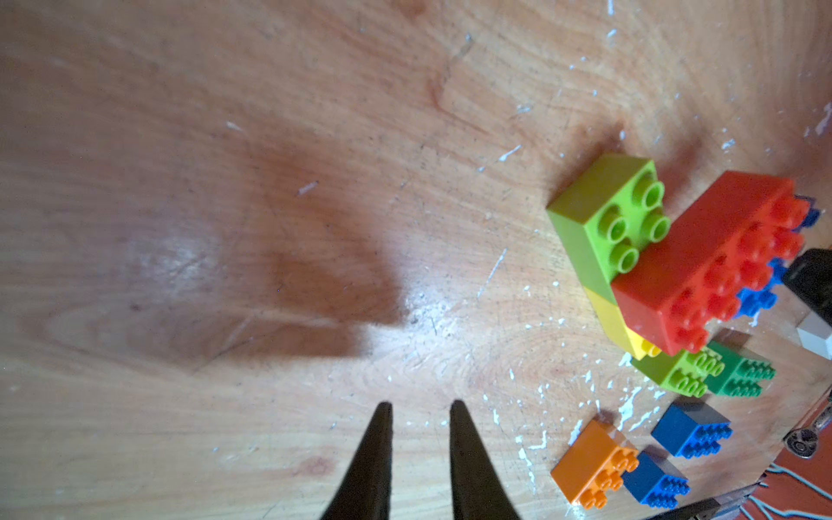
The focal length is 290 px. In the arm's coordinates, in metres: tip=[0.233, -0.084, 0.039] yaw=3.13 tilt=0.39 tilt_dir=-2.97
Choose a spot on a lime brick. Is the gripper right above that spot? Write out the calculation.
Lime brick: pixel (680, 372)
Going straight down, the gripper lands at: (396, 362)
Error right in the picture ≈ 0.165 m
Error up in the picture ≈ -0.043 m
Picture right, in the arm's axes = (cos(yaw), sin(yaw)) = (cos(3.13), sin(3.13)) = (-1.000, 0.012)
Picture up, in the arm's axes = (-sin(yaw), cos(yaw)) = (-0.012, -1.000)
Move = error right × picture right + error up × picture up = 0.165 × (-1.000, 0.012) + (-0.043) × (-0.012, -1.000) = (-0.164, 0.045) m
Target = tip + move = (0.233, -0.084) + (-0.164, 0.045) = (0.069, -0.039) m
Length of the move = √((-0.164)² + 0.045²) = 0.170 m
Lined up (within 0.02 m)? 0.170 ≥ 0.02, so no
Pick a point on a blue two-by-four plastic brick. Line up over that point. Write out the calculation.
Blue two-by-four plastic brick: pixel (691, 428)
Going straight down, the gripper lands at: (396, 362)
Error right in the picture ≈ 0.222 m
Error up in the picture ≈ -0.117 m
Picture right, in the arm's axes = (cos(yaw), sin(yaw)) = (cos(3.13), sin(3.13)) = (-1.000, 0.012)
Picture up, in the arm's axes = (-sin(yaw), cos(yaw)) = (-0.012, -1.000)
Move = error right × picture right + error up × picture up = 0.222 × (-1.000, 0.012) + (-0.117) × (-0.012, -1.000) = (-0.221, 0.120) m
Target = tip + move = (0.233, -0.084) + (-0.221, 0.120) = (0.012, 0.036) m
Length of the move = √((-0.221)² + 0.120²) = 0.251 m
Lined up before moving (within 0.02 m)? 0.251 ≥ 0.02, so no
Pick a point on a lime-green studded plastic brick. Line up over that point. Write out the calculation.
Lime-green studded plastic brick: pixel (608, 217)
Going straight down, the gripper lands at: (396, 362)
Error right in the picture ≈ 0.071 m
Error up in the picture ≈ 0.055 m
Picture right, in the arm's axes = (cos(yaw), sin(yaw)) = (cos(3.13), sin(3.13)) = (-1.000, 0.012)
Picture up, in the arm's axes = (-sin(yaw), cos(yaw)) = (-0.012, -1.000)
Move = error right × picture right + error up × picture up = 0.071 × (-1.000, 0.012) + 0.055 × (-0.012, -1.000) = (-0.072, -0.054) m
Target = tip + move = (0.233, -0.084) + (-0.072, -0.054) = (0.161, -0.138) m
Length of the move = √((-0.072)² + (-0.054)²) = 0.090 m
Lined up before moving (within 0.02 m)? 0.090 ≥ 0.02, so no
